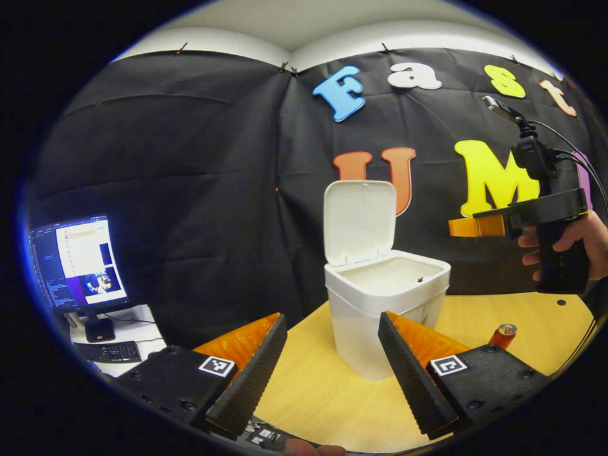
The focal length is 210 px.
Of the spot at (245, 301) and the spot at (338, 361), nearest the camera position is the spot at (338, 361).
Comparing how far the spot at (261, 159) and the spot at (359, 212) are from the camera, the nearer is the spot at (359, 212).
The spot at (261, 159) lies at a distance from the spot at (338, 361) of about 34.6 inches.
